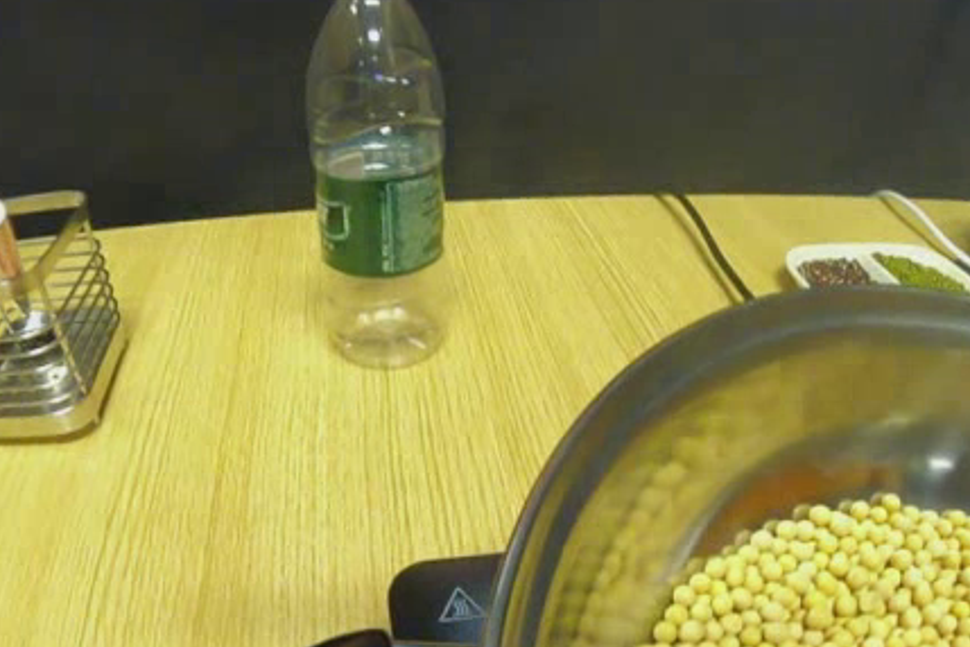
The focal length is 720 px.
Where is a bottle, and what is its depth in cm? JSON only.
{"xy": [374, 66], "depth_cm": 29.0}
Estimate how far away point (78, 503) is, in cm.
29.9
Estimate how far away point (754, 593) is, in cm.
18.3
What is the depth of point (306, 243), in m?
0.489
